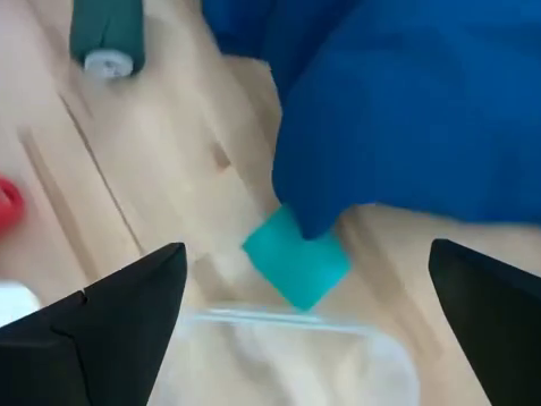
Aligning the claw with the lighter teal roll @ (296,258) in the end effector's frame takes 0.1 in to the left and 1.7 in down.
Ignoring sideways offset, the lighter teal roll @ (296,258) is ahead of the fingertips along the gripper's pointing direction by 3.1 in.
